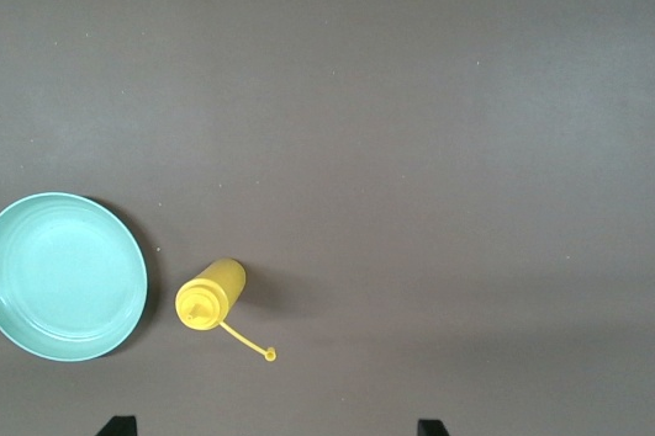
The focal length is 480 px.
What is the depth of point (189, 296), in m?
0.419
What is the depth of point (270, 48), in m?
0.524
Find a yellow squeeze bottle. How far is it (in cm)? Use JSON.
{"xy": [206, 297], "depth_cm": 41.5}
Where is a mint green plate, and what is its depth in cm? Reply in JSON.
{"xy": [61, 265], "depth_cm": 56.2}
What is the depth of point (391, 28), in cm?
51.7
